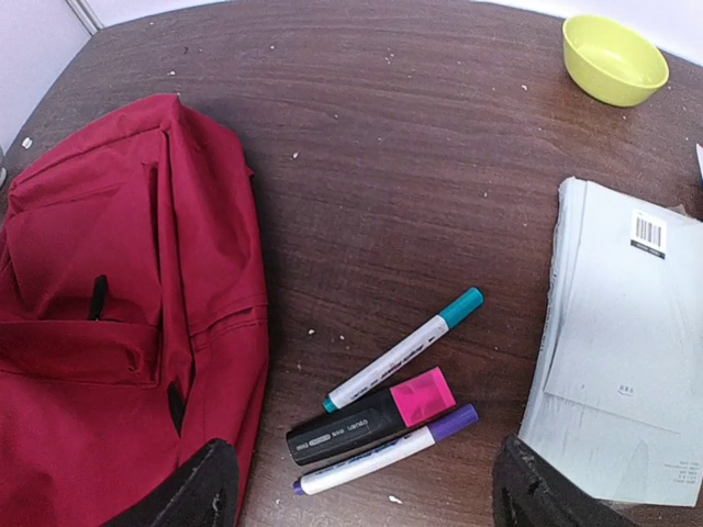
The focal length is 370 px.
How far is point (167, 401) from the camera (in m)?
0.22
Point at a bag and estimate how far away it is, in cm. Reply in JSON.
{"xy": [99, 329], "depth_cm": 21.6}
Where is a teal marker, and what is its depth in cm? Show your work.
Pixel: (403, 349)
Edges: (325, 409), (481, 294)
Span in pixels = √((481 - 325)² + (409 - 294)²) = 194 px
Real span ≈ 12.2 cm
Depth = focal length × real span / span in pixels = 370 × 12.2 / 194 = 23.3 cm
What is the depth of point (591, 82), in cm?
26.4
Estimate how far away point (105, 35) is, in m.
0.51
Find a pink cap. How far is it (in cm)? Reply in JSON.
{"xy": [423, 397], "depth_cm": 20.6}
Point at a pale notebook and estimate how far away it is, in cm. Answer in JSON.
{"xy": [621, 352], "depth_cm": 19.1}
